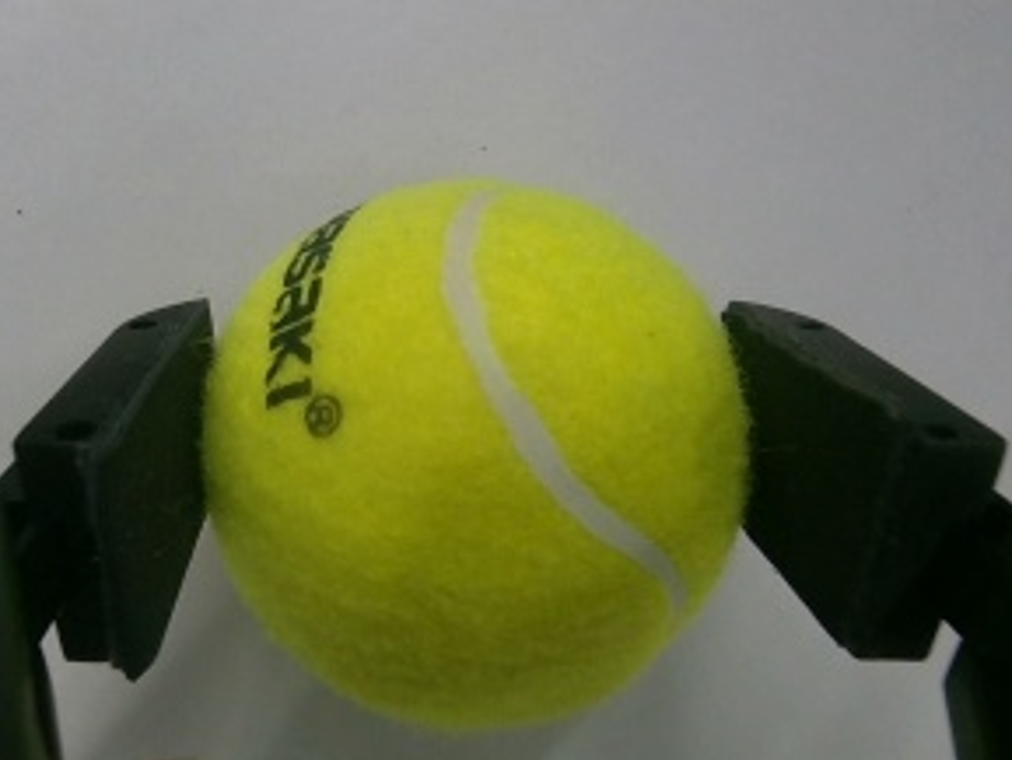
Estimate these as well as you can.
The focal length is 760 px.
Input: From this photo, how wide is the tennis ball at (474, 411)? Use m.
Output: 0.056 m.
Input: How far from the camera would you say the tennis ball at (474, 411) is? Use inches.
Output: 2.4 in.
